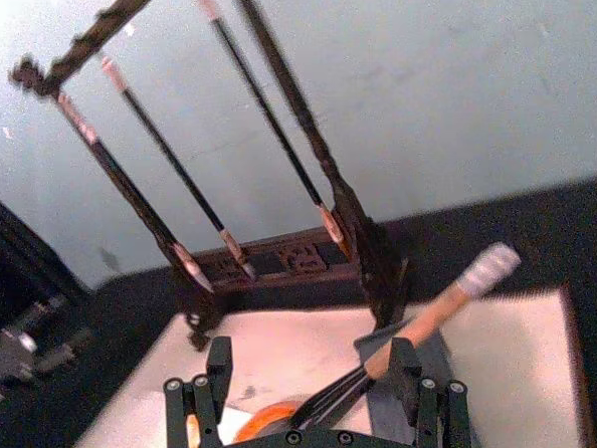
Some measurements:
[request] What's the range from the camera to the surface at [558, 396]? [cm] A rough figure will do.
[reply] 25 centimeters
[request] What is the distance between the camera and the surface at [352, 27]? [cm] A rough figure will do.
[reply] 40 centimeters
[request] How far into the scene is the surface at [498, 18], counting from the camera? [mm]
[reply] 349 millimeters
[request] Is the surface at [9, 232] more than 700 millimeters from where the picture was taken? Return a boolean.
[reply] true
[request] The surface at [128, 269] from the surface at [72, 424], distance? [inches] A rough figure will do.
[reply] 18 inches
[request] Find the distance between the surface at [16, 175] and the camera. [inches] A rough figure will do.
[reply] 33 inches
